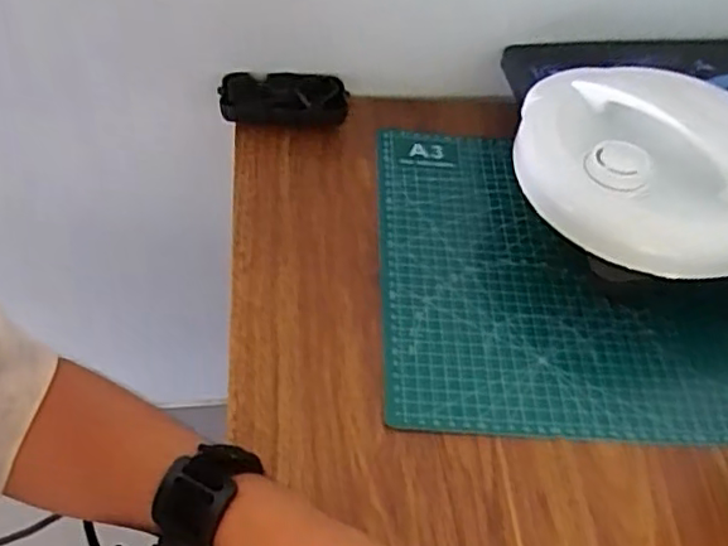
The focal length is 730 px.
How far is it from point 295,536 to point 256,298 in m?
0.24

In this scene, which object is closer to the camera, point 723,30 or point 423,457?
point 423,457

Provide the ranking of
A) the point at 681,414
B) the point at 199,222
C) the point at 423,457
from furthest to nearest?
the point at 199,222, the point at 681,414, the point at 423,457

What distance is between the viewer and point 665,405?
0.52 meters

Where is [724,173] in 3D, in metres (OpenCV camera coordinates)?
(0.248, -0.068, 0.510)

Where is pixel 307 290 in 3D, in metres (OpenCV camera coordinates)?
(-0.043, 0.014, 0.548)

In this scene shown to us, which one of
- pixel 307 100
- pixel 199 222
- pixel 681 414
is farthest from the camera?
pixel 199 222

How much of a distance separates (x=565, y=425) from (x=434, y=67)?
396mm

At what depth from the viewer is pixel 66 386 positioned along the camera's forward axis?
15.03 inches

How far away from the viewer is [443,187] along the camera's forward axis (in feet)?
2.08

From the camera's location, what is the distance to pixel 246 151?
25.74 inches

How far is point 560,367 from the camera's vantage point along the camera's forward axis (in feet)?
1.71

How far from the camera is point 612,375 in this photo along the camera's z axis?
0.53 m

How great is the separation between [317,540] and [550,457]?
21.1cm

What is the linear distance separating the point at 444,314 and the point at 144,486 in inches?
10.62

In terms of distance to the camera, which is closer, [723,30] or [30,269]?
[723,30]

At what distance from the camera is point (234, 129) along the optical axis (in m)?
0.67

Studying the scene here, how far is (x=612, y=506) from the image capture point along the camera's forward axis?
0.46 meters

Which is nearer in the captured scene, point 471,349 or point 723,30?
point 471,349

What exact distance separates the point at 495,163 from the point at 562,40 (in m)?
0.14

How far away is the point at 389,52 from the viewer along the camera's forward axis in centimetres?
70.9

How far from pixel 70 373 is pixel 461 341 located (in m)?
0.27

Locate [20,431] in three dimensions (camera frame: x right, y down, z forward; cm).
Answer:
(-17.4, 8.1, 36.0)
